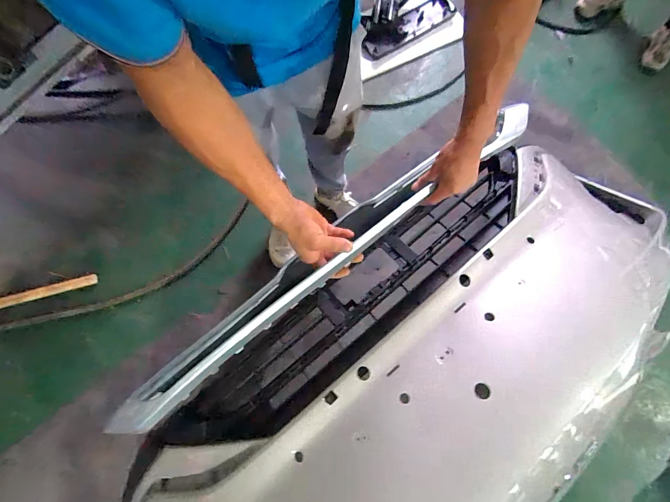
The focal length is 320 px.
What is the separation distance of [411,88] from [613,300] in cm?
123.0

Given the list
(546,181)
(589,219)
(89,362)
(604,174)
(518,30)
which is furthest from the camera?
(604,174)

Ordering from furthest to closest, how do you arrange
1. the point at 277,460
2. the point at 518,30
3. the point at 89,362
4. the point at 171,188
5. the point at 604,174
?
the point at 604,174
the point at 171,188
the point at 89,362
the point at 277,460
the point at 518,30

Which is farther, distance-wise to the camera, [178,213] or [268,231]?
[178,213]

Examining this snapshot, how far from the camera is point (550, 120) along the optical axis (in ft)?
5.565

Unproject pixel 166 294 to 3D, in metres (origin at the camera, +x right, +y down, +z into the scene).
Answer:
(-0.651, 0.170, 1.243)

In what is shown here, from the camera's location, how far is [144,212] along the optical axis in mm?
1368

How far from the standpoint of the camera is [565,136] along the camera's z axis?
1.680 metres

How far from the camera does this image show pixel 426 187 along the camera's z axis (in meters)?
0.564

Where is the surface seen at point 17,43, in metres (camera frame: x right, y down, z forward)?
(-0.857, -0.560, 0.867)

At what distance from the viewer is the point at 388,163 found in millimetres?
1433

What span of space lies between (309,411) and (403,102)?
4.601 feet

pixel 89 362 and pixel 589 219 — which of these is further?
pixel 89 362

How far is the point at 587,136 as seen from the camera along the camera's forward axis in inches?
66.12

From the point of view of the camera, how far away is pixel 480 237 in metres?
0.706

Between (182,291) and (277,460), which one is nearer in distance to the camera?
(277,460)

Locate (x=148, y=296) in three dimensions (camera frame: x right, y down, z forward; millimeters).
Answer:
(-722, 176, 1241)

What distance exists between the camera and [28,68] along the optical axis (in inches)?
35.33

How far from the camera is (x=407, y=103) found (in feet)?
4.926

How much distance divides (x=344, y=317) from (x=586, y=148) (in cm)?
172.4

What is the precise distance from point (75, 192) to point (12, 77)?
736 millimetres

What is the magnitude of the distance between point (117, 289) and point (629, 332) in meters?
1.585

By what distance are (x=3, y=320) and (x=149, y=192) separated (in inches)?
28.29
